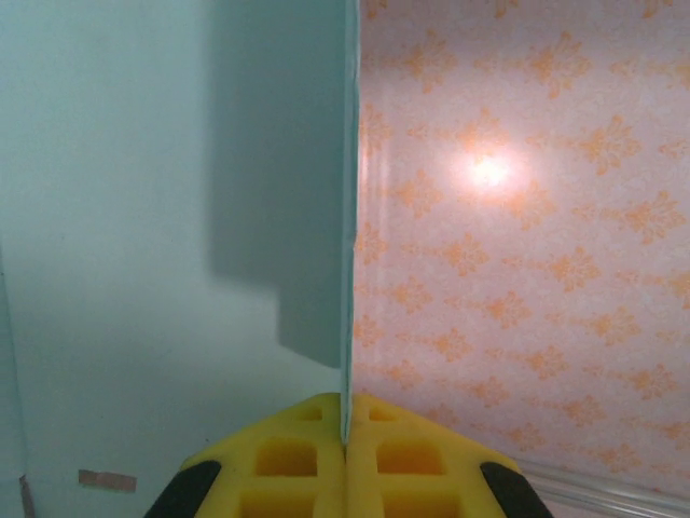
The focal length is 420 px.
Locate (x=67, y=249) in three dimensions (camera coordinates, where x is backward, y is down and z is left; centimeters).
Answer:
(-14.0, -0.2, 9.4)

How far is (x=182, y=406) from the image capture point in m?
0.144

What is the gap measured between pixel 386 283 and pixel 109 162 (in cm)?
45.7

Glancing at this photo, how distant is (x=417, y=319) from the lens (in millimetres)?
581

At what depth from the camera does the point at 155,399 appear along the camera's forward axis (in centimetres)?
14.6

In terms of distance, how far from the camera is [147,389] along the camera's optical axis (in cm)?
14.6

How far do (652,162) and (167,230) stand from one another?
18.16 inches

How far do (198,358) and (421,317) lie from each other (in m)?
0.464

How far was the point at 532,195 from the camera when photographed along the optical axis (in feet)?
1.514

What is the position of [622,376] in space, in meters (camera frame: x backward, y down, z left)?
(-0.527, 0.152, -0.345)

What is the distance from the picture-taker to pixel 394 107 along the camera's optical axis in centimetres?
46.0

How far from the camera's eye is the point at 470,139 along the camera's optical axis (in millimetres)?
453

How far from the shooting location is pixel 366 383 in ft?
2.174

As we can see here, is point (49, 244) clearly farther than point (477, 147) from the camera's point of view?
No

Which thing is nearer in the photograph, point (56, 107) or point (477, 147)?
point (56, 107)

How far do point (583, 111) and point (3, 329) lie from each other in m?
0.470

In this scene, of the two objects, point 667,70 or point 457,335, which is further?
point 457,335
